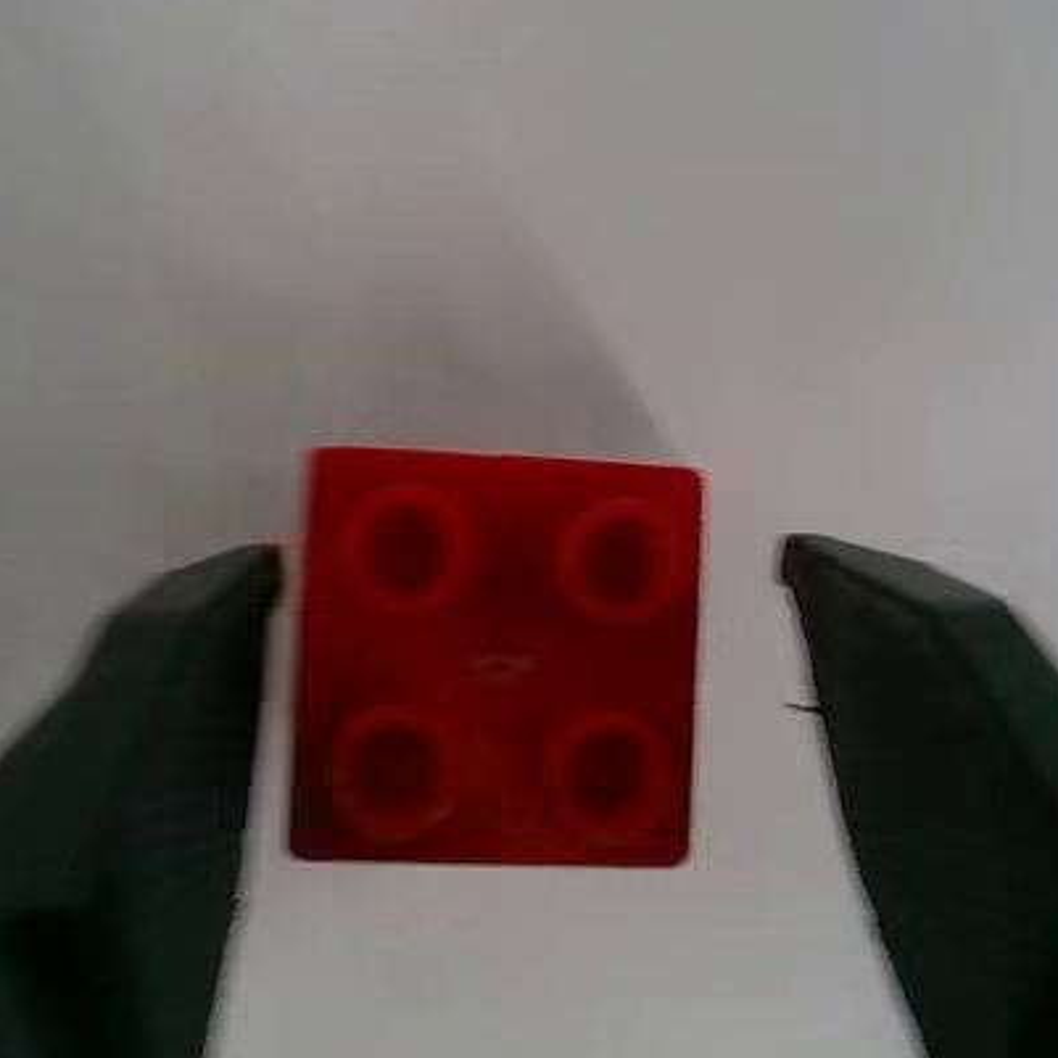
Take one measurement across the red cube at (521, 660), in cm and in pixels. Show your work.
Real span: about 3.4 cm
Edges: (297, 652), (695, 667)
Span in the image = sqrt((695 - 297)^2 + (667 - 652)^2) = 398 px
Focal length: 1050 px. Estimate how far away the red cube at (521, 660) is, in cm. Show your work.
Depth = focal length * real span / span in the image = 1050 * 3.4 / 398 = 9.0 cm
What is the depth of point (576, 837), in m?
0.089
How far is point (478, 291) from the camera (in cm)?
12.4
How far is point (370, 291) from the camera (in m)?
0.122
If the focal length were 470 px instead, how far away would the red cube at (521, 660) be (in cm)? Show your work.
Depth = focal length * real span / span in the image = 470 * 3.4 / 398 = 4.0 cm
